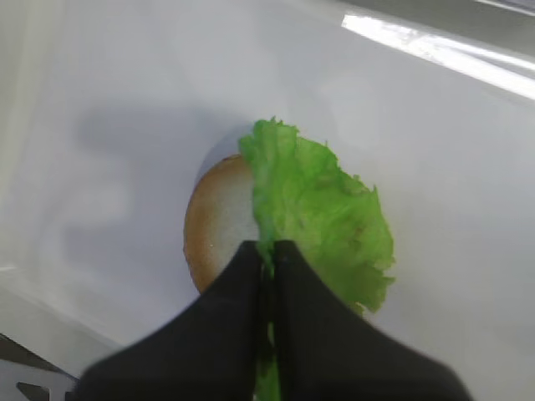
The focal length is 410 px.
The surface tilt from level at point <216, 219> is 1 deg.
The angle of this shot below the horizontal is 70 deg.
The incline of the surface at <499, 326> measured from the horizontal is 0 deg.
